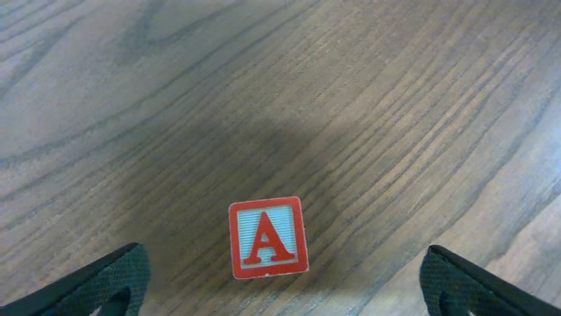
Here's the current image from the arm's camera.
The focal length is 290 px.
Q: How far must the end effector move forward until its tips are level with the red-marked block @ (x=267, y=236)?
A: 18 mm
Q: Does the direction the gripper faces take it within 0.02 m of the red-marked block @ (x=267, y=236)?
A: yep
